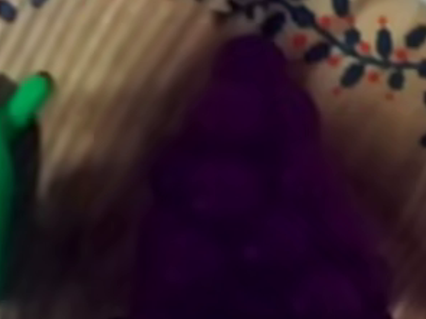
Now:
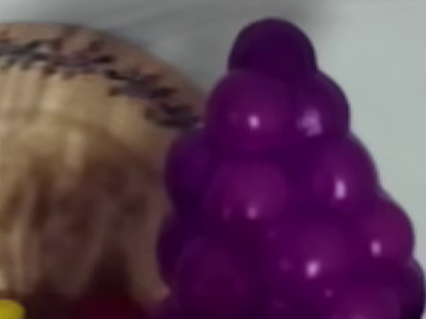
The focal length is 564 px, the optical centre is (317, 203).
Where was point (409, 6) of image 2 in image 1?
out of view
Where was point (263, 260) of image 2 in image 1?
moved
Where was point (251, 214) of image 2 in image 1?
moved
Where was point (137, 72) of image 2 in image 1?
out of view
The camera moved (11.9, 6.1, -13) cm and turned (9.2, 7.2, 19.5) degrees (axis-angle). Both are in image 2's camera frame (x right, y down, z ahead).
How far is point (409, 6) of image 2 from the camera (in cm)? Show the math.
Same point in image 1: out of view, so can't triangulate
Depth ≈ 35.1 cm
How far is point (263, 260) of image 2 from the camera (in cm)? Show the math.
Same point in image 1: it moved, so can't triangulate
Depth ≈ 10.5 cm
